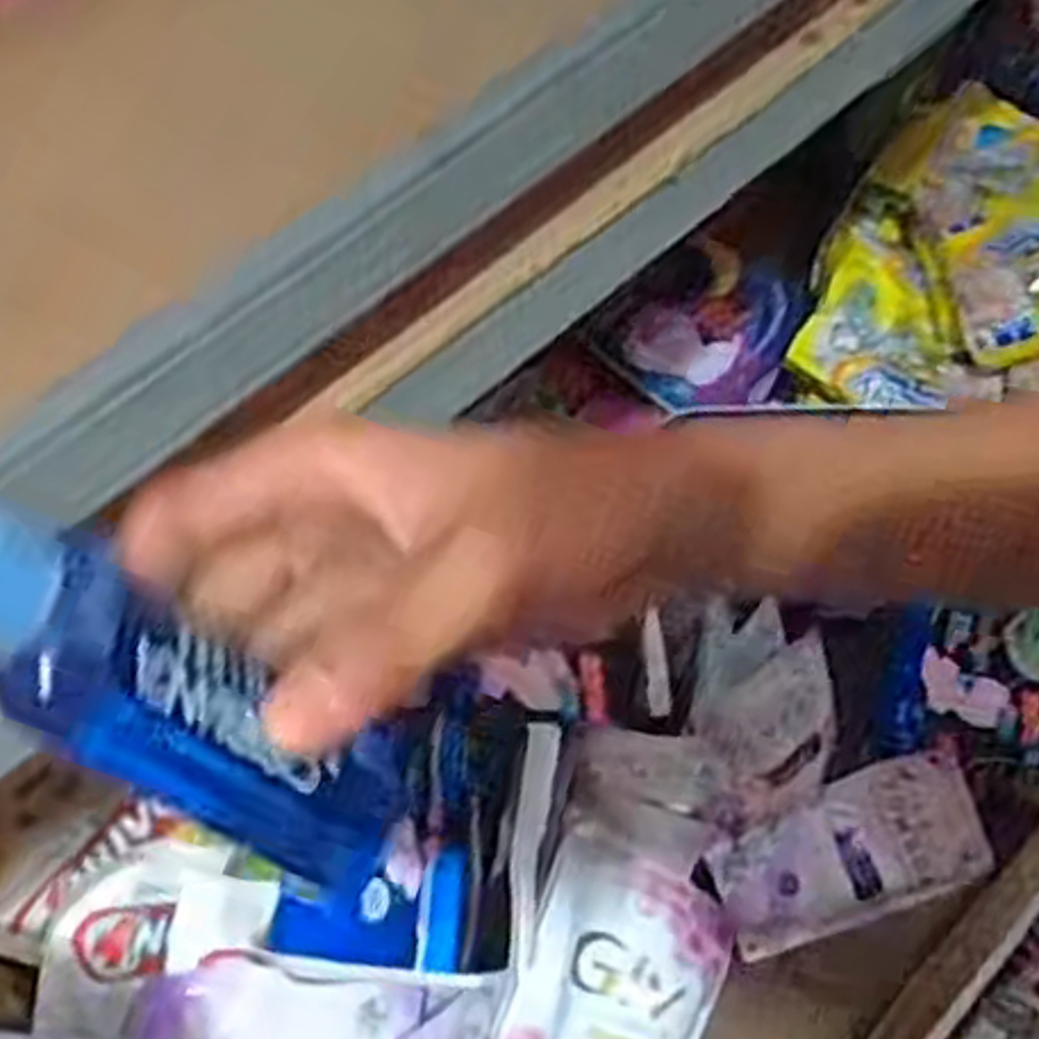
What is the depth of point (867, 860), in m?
0.763
